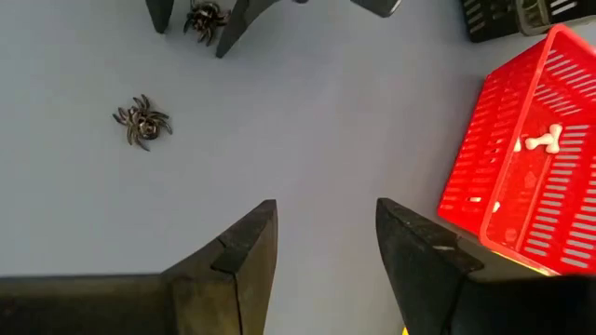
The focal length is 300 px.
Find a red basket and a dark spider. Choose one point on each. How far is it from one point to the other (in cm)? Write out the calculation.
Red basket: pixel (518, 198), depth ≈ 25.1 cm
Dark spider: pixel (143, 120), depth ≈ 18.4 cm
Difference in the image plane ≈ 28.5 cm
Depth difference = 25.1 − 18.4 = 6.7 cm
Total distance = √(difference in the image plane² + depth difference²) = √(28.5² + 6.7²) = 29.3 cm
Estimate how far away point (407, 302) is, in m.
0.08
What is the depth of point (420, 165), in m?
0.23
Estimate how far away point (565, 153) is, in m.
0.25
